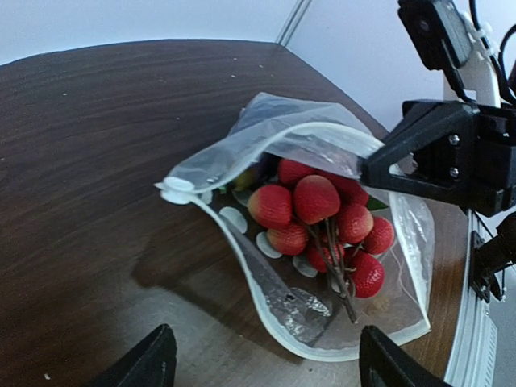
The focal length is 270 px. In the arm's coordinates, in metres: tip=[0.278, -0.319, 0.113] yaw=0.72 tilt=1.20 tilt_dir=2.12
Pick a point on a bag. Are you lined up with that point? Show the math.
Bag: at (298, 308)
Spot straight below the gripper: (207, 368)
Offset right in the picture ≈ 0.073 m
Offset up in the picture ≈ 0.058 m
Picture right, in the arm's axes = (cos(yaw), sin(yaw)) = (cos(0.72), sin(0.72)) = (0.752, 0.659)
Picture up, in the arm's axes = (-sin(yaw), cos(yaw)) = (-0.659, 0.752)
Move = offset right × picture right + offset up × picture up = 0.073 × (0.752, 0.659) + 0.058 × (-0.659, 0.752) = (0.017, 0.092) m
New position = tip + move = (0.278, -0.319) + (0.017, 0.092) = (0.295, -0.227) m
Length of the move = √(0.017² + 0.092²) = 0.094 m
Lined up (within 0.02 m)? 0.094 ≥ 0.02, so no
